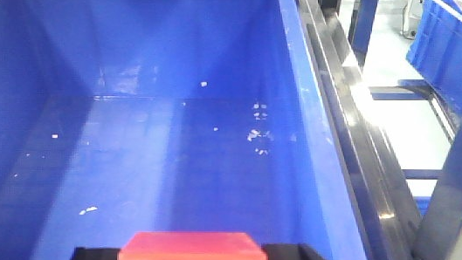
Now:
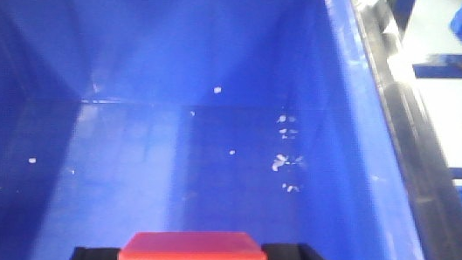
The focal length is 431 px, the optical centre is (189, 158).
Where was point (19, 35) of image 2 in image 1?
[48, 39]
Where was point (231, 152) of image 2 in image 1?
[215, 128]
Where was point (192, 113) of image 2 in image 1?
[184, 104]
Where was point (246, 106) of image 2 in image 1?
[227, 98]
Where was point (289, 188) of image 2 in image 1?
[260, 152]
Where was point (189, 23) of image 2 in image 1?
[180, 28]
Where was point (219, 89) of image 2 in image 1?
[205, 83]
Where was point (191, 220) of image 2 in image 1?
[182, 174]
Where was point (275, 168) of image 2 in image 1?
[250, 139]
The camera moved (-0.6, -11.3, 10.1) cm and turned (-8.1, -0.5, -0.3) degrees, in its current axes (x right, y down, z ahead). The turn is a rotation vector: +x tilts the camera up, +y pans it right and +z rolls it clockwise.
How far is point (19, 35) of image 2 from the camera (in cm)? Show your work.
Match in image 1: (48, 39)
Lens distortion: small
Without the rotation = (48, 39) rotated by (8.1, 0.5, 0.3) degrees = (46, -30)
Shift in y = -30 - 35 = -65 px
Pixels from centre = -30 - 158 = -188 px
Depth = (focal length · move down - pixels from centre · move ahead) / shift = (431 · (-11.3) - (-188) · 10.1) / (-65) = (-4870.3 - (-1898.8)) / (-65) = -2971.5 / (-65) = 45.7 cm
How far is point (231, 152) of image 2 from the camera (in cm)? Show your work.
Match in image 1: (215, 128)
Lens distortion: small
Without the rotation = (215, 128) rotated by (8.1, 0.5, 0.3) degrees = (220, 66)
Shift in y = 66 - 152 = -86 px
Pixels from centre = 66 - 158 = -92 px
Depth = (focal length · move down - pixels from centre · move ahead) / shift = (431 · (-11.3) - (-92) · 10.1) / (-86) = (-4870.3 - (-929.2)) / (-86) = -3941.1 / (-86) = 45.8 cm
